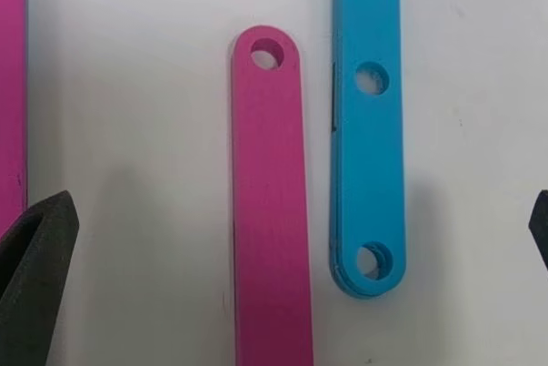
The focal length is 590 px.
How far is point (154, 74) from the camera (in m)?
0.154
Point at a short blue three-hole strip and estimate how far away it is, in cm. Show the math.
Location: (368, 112)
Endpoints: (332, 105), (402, 105)
Apparent size = 402 − 332 = 70 px
Real size ≈ 2.0 cm
Depth = focal length × real size / apparent size = 590 × 2.0 / 70 = 16.9 cm
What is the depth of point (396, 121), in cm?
16.0
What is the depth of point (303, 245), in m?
0.146
